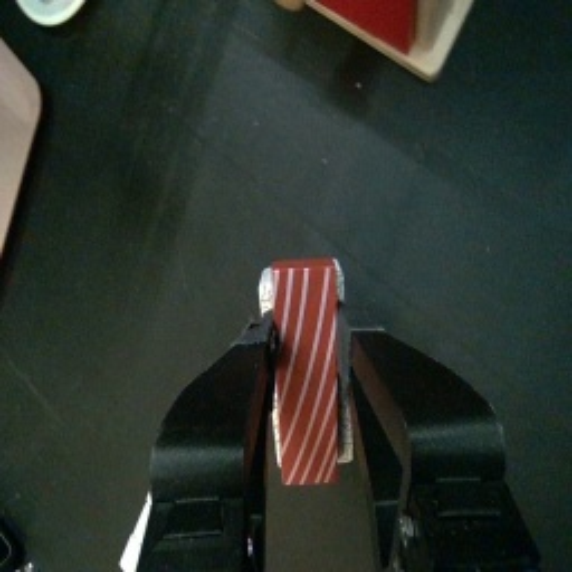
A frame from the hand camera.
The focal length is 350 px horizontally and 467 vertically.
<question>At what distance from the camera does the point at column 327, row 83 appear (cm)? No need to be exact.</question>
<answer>Around 21 centimeters.</answer>
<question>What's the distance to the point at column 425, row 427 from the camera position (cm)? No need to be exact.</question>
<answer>Around 7 centimeters.</answer>
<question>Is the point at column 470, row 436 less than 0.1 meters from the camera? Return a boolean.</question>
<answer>True</answer>
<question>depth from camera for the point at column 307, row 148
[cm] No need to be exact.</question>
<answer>Around 21 centimeters.</answer>
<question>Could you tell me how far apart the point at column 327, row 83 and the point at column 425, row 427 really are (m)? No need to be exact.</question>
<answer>Around 0.18 meters.</answer>
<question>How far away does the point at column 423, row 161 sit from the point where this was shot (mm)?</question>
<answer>Around 193 millimeters.</answer>
